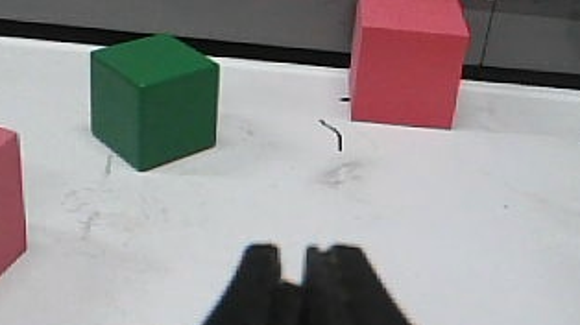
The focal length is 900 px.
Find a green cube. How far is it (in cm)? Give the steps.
Pixel: (154, 89)
Opposite edges: (155, 36), (155, 167)
Apparent span = 167 − 36 = 131 px
Physical span ≈ 6.9 cm
Distance from the camera = focal length × physical span / apparent span = 900 × 6.9 / 131 = 47.4 cm
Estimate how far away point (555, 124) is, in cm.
54.0
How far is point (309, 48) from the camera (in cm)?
58.8
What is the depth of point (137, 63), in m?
0.450
